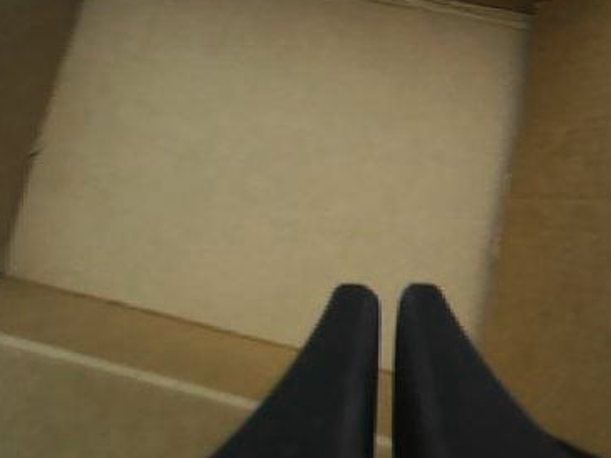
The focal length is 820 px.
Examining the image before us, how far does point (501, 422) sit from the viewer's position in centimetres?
8.4

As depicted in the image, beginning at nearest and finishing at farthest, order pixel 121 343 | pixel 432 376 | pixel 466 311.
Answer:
pixel 432 376 → pixel 121 343 → pixel 466 311

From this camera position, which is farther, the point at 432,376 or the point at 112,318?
the point at 112,318

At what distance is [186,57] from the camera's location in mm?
405

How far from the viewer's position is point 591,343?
27.4cm

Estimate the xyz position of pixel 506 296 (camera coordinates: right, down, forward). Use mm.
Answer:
(84, 28, 345)

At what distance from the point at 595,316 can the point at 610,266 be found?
1.8 centimetres

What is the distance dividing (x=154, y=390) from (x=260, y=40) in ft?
0.61

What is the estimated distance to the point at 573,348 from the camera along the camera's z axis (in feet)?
0.93

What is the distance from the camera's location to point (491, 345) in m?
0.35

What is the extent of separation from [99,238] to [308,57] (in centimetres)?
12.8

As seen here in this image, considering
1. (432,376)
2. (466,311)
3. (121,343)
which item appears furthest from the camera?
(466,311)

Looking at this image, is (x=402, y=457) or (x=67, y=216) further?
(x=67, y=216)

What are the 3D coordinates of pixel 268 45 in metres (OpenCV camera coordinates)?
(-0.018, -0.088, 0.394)

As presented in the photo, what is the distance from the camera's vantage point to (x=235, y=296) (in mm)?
380

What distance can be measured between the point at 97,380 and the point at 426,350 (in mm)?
199

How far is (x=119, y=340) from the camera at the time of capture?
313mm

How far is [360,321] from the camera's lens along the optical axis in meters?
0.11

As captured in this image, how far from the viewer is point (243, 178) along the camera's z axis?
0.39 meters

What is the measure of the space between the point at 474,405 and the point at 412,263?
11.16 inches

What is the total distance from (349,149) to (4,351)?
167 millimetres

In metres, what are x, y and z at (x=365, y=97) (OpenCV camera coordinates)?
(0.028, -0.061, 0.380)

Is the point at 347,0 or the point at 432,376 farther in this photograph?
the point at 347,0
